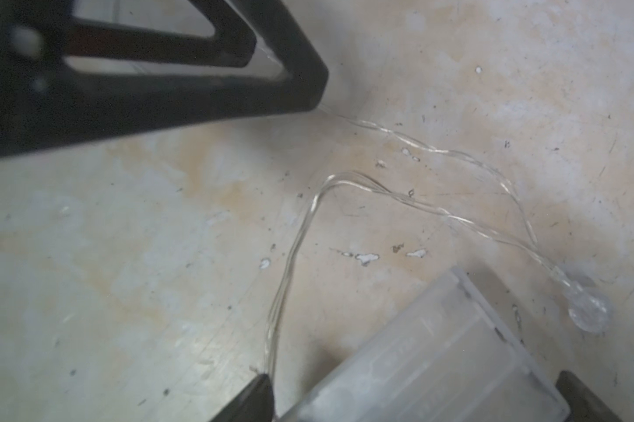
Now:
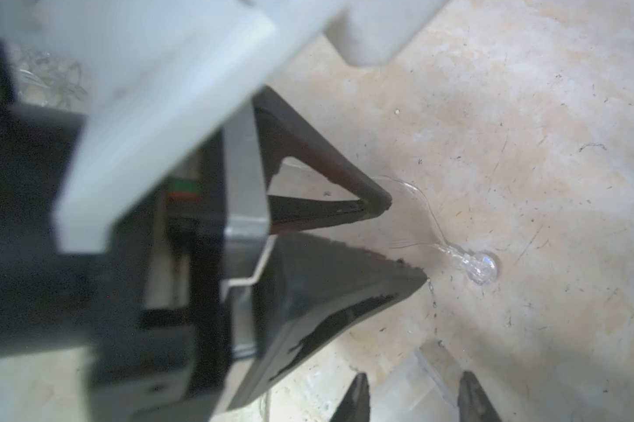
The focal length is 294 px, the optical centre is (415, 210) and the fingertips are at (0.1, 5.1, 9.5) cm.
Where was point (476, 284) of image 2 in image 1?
[576, 322]
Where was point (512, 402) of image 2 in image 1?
out of view
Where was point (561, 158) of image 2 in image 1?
out of view
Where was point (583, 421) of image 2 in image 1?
out of view
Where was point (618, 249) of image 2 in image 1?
out of view
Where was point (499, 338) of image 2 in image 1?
[603, 399]
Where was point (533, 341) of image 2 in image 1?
out of view
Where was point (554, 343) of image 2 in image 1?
out of view
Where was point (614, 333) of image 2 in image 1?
out of view
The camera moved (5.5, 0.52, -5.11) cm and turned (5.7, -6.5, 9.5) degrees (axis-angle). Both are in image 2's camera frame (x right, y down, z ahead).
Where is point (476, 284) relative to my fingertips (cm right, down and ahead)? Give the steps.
Same point in image 1: (576, 322)
Lens distortion: small
Without the rotation = (576, 322) rotated by (-5.7, 6.5, -9.5) degrees = (652, 332)
Parallax in x = 652 − 476 = 176 px
Pixels from centre = 652 − 415 = 237 px
Depth = (focal length × move right − pixels from centre × move ahead) / parallax = (294 × 5.5 − 237 × (-5.11)) / 176 = (1617 − (-1211.07)) / 176 = 2828.07 / 176 = 16.1 cm
Right of the camera ≈ 3.4 cm
Down from the camera ≈ 3.7 cm
From the fingertips = (right, down, depth) − fingertips = (3.4, 3.7, 16.1) − (0.1, 5.1, 9.5) = (3.3, -1.4, 6.6) cm
Is that point where the fingertips would close? no
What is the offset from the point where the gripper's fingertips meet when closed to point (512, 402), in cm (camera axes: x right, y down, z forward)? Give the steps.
Same point in image 1: out of view, so can't triangulate
Estimated depth ≈ 13.9 cm
Right of the camera ≈ 4.6 cm
Down from the camera ≈ 8.4 cm
From the fingertips = (right, down, depth) − fingertips = (4.6, 8.4, 13.9) − (0.1, 5.1, 9.5) = (4.5, 3.3, 4.4) cm
Is that point where the fingertips would close? no
